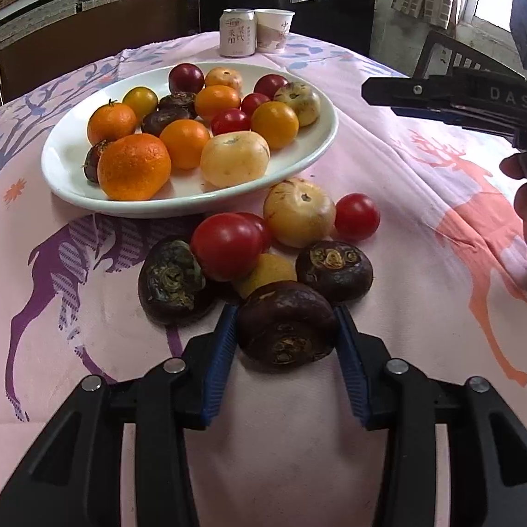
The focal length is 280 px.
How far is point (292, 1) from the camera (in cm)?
198.1
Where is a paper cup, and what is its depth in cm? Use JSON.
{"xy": [272, 23], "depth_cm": 38.7}
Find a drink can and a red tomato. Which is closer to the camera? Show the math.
Drink can: at (236, 21), depth: about 36.2 cm
Red tomato: at (356, 217), depth: about 16.3 cm
Comparison: 16.3 < 36.2
Answer: red tomato
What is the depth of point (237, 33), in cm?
37.9
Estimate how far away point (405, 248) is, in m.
0.171
